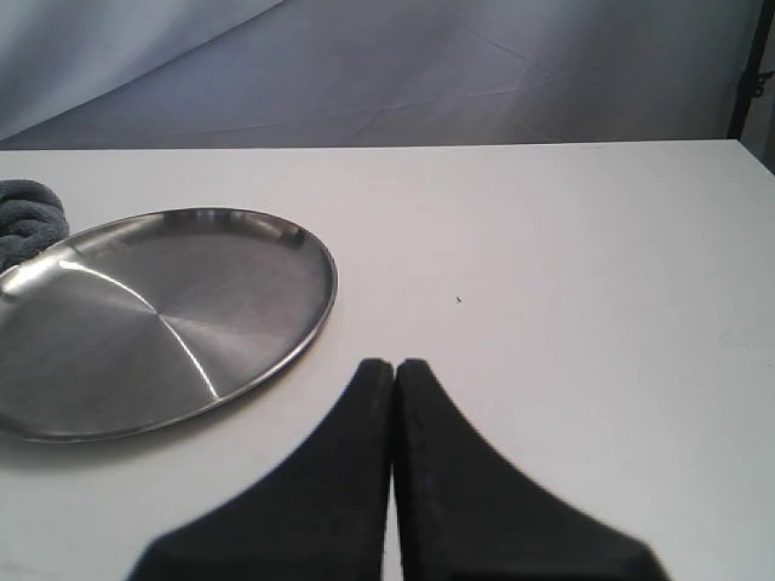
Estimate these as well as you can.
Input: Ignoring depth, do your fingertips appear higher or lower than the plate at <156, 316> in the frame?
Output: The fingertips are lower in the frame.
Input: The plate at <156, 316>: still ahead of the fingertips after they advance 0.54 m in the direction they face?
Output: no
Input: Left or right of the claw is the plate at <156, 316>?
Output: With the gripper as reference, the plate at <156, 316> sits to the left.
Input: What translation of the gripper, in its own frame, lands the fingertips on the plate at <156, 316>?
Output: The TCP reaches the plate at <156, 316> after a tool-frame translation of 0.155 m left, 0.102 m down and 0.274 m forward.
